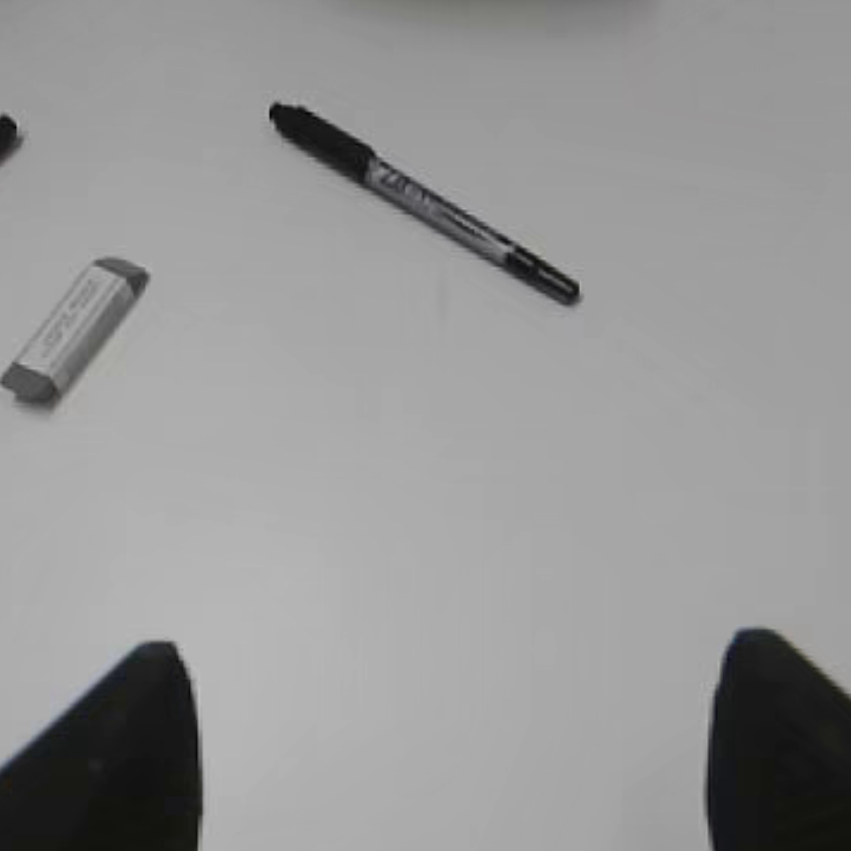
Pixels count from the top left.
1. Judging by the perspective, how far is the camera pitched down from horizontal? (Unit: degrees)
about 60 deg
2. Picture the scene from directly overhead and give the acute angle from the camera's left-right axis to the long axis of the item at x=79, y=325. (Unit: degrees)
about 62 deg
